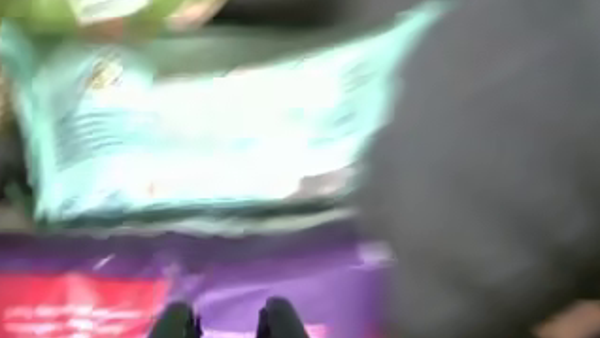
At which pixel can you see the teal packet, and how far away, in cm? <214, 125>, 19 cm
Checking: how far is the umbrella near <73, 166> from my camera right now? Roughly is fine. Not in view
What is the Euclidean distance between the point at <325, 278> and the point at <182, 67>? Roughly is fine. 8 cm
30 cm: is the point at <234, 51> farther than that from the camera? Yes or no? No
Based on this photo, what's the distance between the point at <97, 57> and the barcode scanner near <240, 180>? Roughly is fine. Barcode scanner not visible
